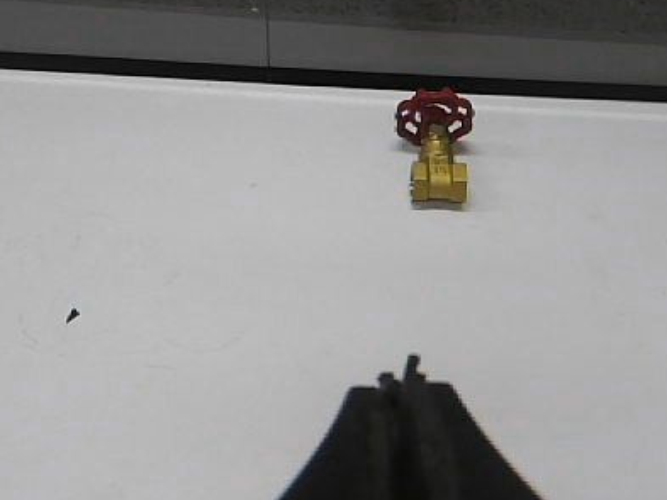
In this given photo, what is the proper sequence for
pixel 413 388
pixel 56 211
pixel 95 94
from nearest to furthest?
pixel 413 388
pixel 56 211
pixel 95 94

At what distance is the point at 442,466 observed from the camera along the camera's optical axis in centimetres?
9.4

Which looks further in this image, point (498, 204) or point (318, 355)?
point (498, 204)

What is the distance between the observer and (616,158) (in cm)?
55.7

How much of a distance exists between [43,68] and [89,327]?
259 mm

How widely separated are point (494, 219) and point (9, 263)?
0.917 ft

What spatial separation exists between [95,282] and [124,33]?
21.4 centimetres

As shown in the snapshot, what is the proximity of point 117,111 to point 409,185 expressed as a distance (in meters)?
0.207

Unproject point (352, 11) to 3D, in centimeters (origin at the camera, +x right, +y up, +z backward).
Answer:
(1.3, 16.4, -57.1)

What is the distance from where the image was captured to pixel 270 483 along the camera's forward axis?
37.5cm

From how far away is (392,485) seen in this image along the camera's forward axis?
10.0 centimetres

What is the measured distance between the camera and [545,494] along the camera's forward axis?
37.1 centimetres

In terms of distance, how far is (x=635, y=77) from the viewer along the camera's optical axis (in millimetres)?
602

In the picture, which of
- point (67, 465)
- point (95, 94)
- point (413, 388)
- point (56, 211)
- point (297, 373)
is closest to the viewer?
point (413, 388)

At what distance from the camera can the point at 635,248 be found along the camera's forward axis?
19.43 inches

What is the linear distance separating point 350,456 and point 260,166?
0.449 meters

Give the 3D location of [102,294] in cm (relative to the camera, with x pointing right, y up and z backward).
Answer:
(-12.2, -2.3, -45.5)

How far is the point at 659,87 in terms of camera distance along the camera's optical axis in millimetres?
607

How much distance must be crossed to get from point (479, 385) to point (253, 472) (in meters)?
0.119

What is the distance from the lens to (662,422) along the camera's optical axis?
40.0 cm

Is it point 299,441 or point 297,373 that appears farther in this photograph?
point 297,373

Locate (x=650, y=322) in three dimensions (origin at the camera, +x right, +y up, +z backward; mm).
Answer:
(175, -40, -449)
